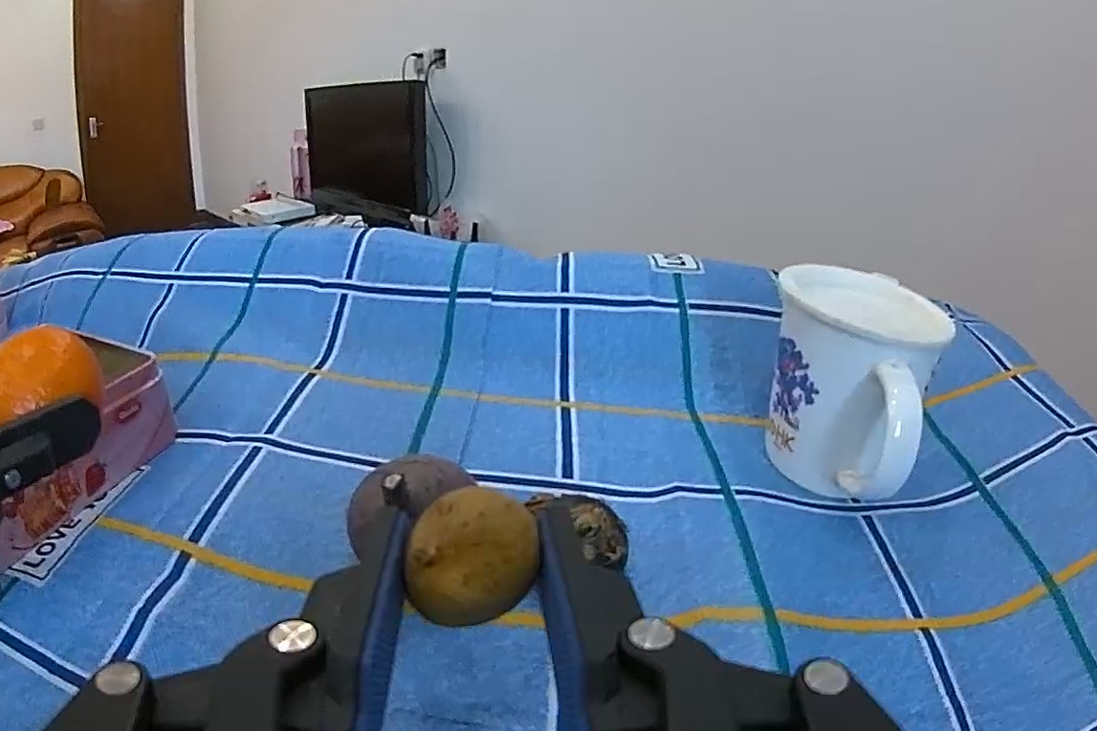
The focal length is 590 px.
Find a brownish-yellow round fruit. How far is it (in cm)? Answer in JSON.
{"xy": [471, 566], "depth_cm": 10.3}
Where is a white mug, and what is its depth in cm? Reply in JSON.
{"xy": [858, 350], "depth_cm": 21.4}
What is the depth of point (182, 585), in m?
0.203
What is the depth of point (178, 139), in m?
3.859
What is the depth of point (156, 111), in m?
3.653
